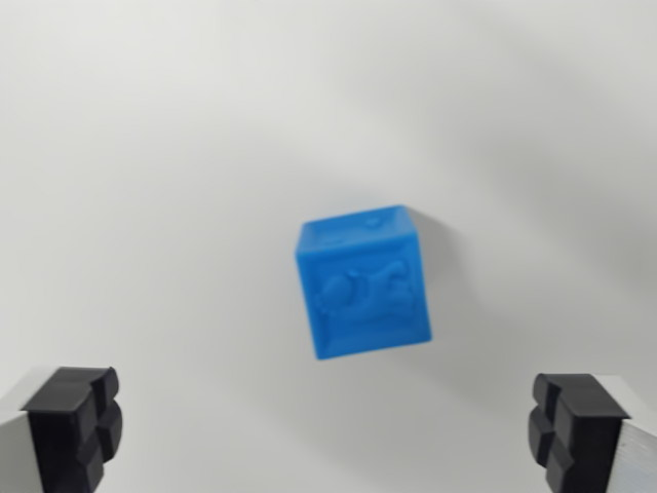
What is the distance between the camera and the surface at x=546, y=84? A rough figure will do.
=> 25 centimetres.
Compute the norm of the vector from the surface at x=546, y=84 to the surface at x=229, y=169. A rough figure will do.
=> 16 centimetres.
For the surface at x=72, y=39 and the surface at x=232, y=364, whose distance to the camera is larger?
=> The surface at x=232, y=364.
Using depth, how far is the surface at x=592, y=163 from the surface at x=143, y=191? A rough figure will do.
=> 22 centimetres.
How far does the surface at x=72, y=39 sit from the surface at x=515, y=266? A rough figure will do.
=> 24 centimetres.
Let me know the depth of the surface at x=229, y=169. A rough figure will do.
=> 26 centimetres.
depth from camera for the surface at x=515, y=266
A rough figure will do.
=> 28 centimetres.
